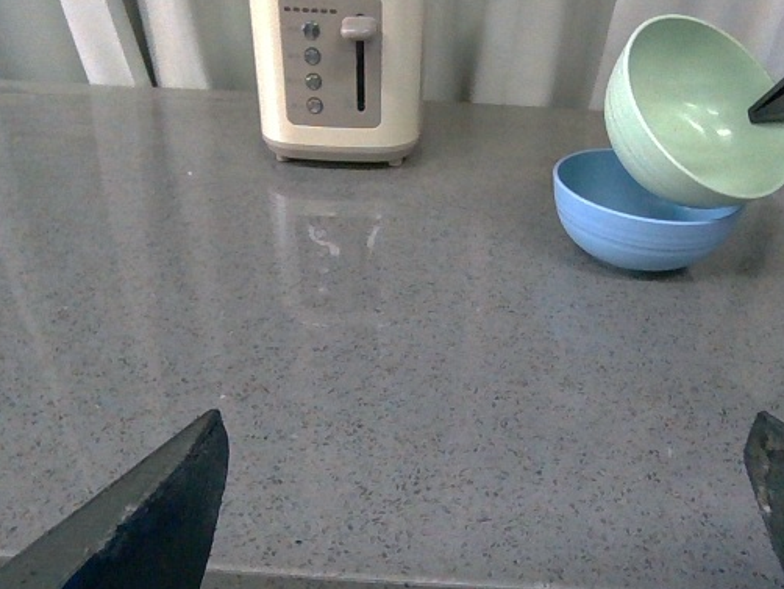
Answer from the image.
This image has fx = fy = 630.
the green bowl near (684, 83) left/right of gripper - Right.
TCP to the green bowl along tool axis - 399 millimeters.
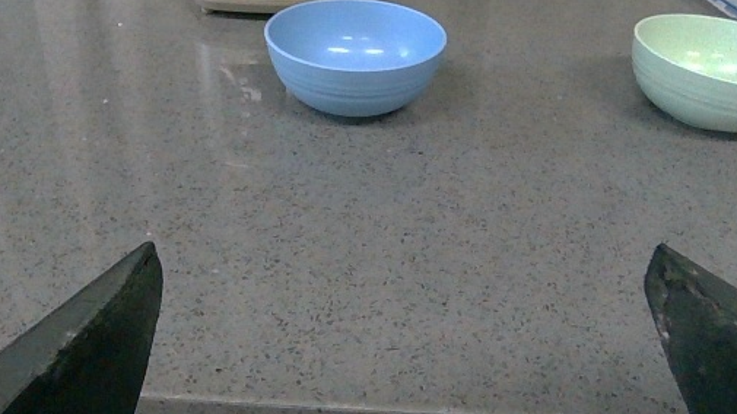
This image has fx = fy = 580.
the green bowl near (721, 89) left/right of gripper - Right.
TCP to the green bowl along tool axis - 277 millimeters.
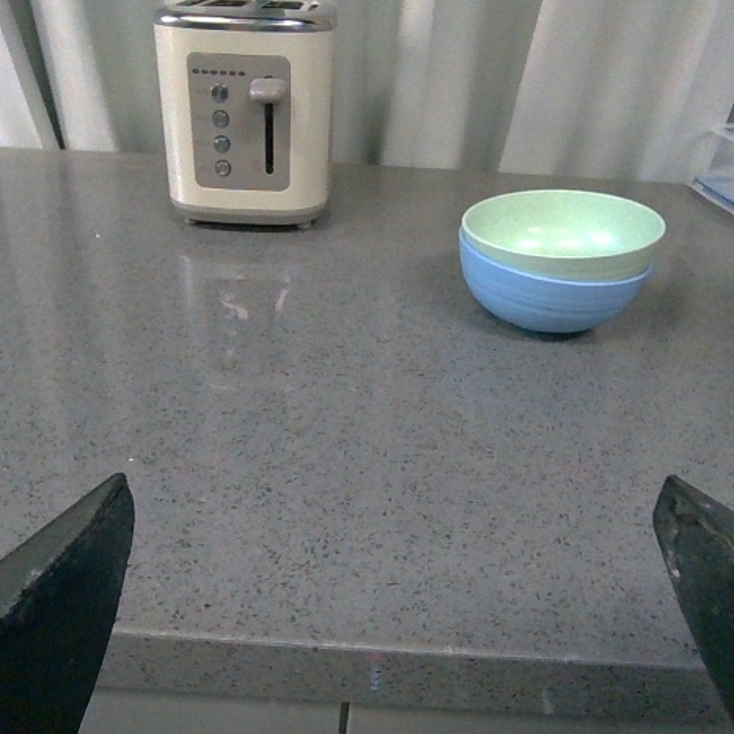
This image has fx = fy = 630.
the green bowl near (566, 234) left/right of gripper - Right.
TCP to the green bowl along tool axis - 390 millimeters.
